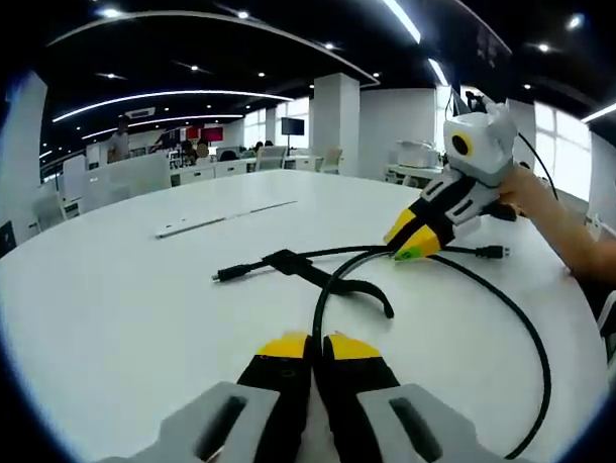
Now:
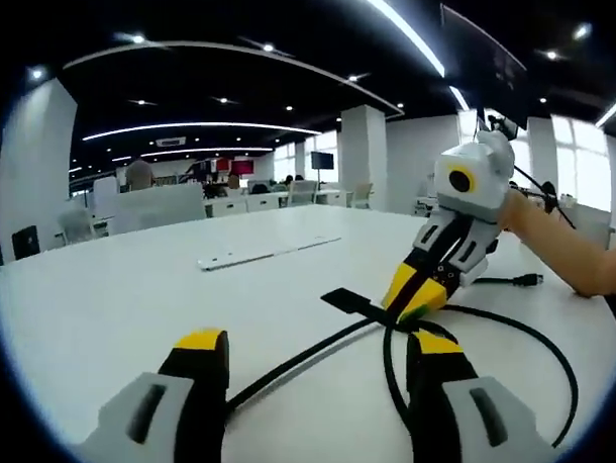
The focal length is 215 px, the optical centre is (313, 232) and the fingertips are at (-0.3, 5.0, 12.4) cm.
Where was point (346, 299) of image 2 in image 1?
[288, 260]
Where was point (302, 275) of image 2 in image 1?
[250, 237]
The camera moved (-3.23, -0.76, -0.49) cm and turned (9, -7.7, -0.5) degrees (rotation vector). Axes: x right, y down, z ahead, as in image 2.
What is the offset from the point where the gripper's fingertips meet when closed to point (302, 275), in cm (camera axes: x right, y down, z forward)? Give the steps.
Match in image 1: (250, 237)
Lens distortion: too large to triangulate
Estimated depth ≈ 28.3 cm
Right of the camera = (x − centre x) × depth ÷ focal length = (302 − 313) × 28.3 ÷ 215 = -1.4 cm
Down from the camera = (y − centre y) × depth ÷ focal length = (275 − 232) × 28.3 ÷ 215 = 5.7 cm
From the fingertips = (right, down, depth) − fingertips = (-1.4, 5.7, 28.3) − (-0.3, 5.0, 12.4) = (-1.1, 0.7, 15.9) cm
Would closing now pinch that exact spot? no
